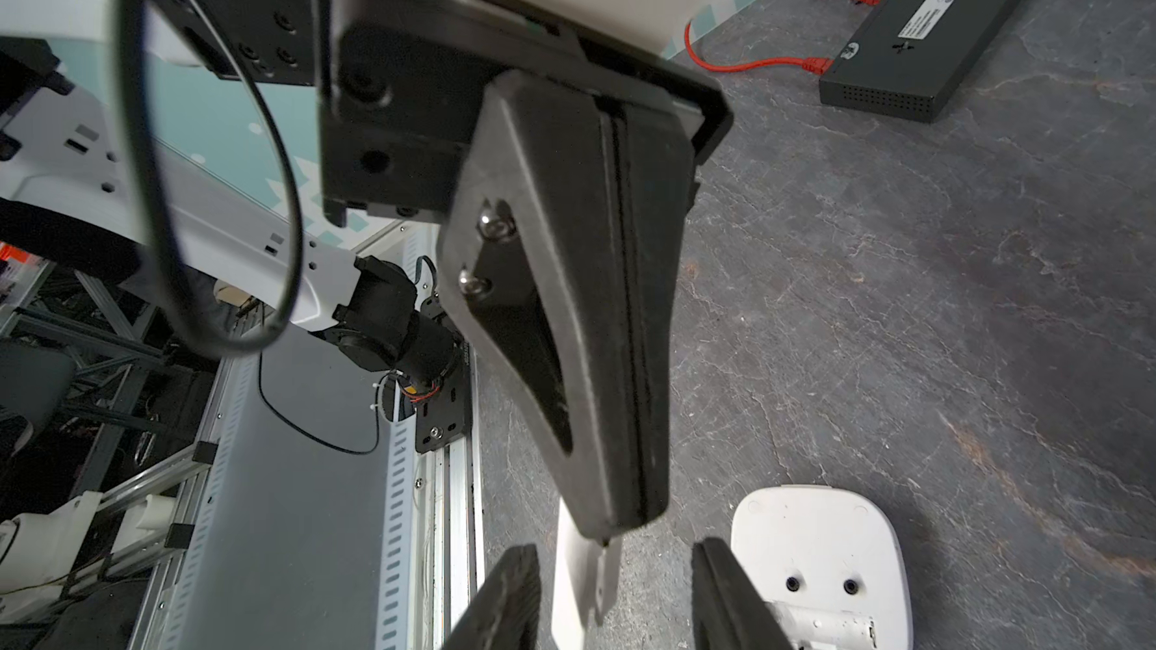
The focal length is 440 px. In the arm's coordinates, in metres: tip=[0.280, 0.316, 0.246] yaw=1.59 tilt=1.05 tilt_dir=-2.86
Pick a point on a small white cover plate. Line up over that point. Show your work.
Small white cover plate: at (574, 593)
Where the gripper would land: (617, 578)
Offset right in the image: about -0.011 m
Offset up in the image: about -0.003 m
Image right, in the arm's axes = (cos(yaw), sin(yaw)) = (cos(1.59), sin(1.59)) = (-0.019, 1.000)
Image up, in the arm's axes = (-sin(yaw), cos(yaw)) = (-1.000, -0.019)
Move = offset right * image right + offset up * image up = -0.011 * (-0.019, 1.000) + (-0.003) * (-1.000, -0.019) = (0.003, -0.011) m
New position = tip + move = (0.280, 0.316) + (0.003, -0.011) = (0.283, 0.305) m
Distance to move = sqrt(0.003^2 + (-0.011)^2) = 0.011 m
Lined up already (within 0.02 m)? 0.011 < 0.02, so yes
